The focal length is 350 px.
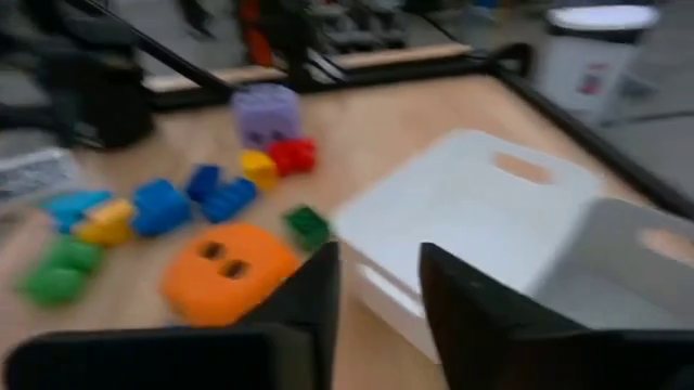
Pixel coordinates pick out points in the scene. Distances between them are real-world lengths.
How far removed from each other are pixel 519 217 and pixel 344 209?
0.149 m

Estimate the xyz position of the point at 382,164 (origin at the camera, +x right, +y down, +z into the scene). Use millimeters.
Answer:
(43, -43, 463)

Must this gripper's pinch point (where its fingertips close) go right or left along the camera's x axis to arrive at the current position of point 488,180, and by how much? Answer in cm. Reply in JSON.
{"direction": "right", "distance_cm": 11.5}

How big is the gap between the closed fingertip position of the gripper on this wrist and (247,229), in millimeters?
185

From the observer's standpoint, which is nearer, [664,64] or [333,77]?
[333,77]

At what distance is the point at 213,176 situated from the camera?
0.429m

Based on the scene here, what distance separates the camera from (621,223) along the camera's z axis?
26.2 cm

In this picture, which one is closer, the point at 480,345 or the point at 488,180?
the point at 480,345

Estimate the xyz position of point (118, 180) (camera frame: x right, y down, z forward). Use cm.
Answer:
(-31.6, -2.3, 47.6)

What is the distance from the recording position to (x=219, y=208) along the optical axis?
38.4 cm

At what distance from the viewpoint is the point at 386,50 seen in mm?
2184

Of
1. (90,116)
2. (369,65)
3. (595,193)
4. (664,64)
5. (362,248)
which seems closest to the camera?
(362,248)

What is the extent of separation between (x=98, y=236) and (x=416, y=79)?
21.92 inches

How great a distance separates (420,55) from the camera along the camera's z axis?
2.404 ft

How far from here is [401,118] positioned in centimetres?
55.4

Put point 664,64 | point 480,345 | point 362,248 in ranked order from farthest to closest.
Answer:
point 664,64, point 362,248, point 480,345

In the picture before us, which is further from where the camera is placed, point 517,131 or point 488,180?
point 517,131

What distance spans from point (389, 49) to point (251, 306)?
2.213 meters

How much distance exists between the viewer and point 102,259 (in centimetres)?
36.3

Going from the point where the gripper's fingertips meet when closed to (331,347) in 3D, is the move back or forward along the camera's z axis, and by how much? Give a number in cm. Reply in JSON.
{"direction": "back", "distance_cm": 2.8}

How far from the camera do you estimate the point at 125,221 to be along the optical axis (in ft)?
1.239

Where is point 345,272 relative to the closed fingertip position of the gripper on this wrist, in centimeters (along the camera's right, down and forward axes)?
(-1.5, 5.2, 21.8)

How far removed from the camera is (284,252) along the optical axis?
257 millimetres

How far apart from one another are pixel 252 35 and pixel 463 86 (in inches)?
77.76

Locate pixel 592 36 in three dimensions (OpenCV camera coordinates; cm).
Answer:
(117.8, -78.1, 168.7)

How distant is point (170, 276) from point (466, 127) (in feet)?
1.433

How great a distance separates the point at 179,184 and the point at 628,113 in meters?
2.592
